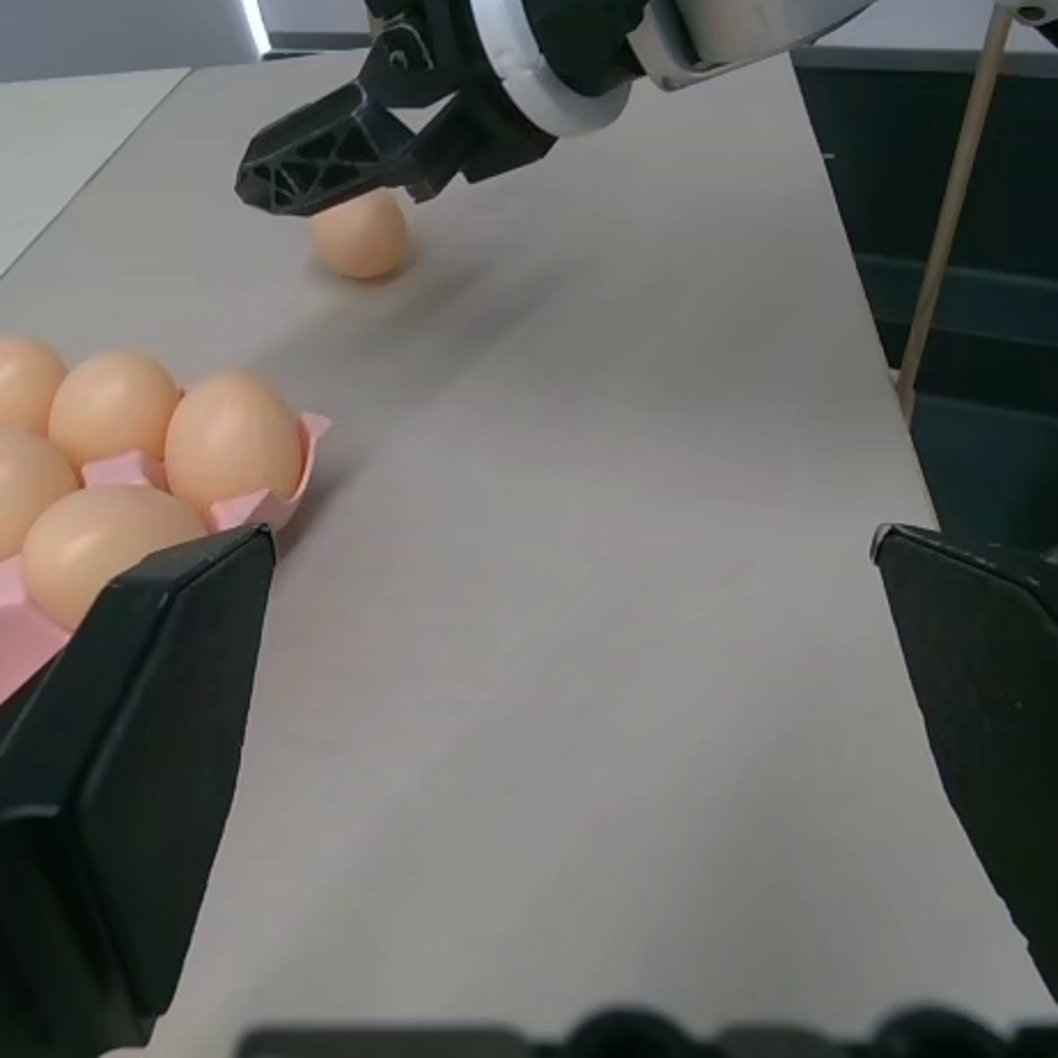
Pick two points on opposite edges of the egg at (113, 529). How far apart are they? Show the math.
Actual span ≈ 4.0 cm
Opposite edges: (29, 592), (164, 493)
Apparent span = √((164 − 29)² + (592 − 493)²) = 167 px
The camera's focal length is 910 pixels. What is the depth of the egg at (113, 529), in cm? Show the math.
Depth = focal length × actual span ÷ apparent span = 910 × 4.0 ÷ 167 = 21.8 cm
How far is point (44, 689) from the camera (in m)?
0.067
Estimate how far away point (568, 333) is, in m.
0.338
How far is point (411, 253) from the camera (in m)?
0.395
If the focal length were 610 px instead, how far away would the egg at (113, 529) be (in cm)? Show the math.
Depth = focal length × actual span ÷ apparent span = 610 × 4.0 ÷ 167 = 14.6 cm
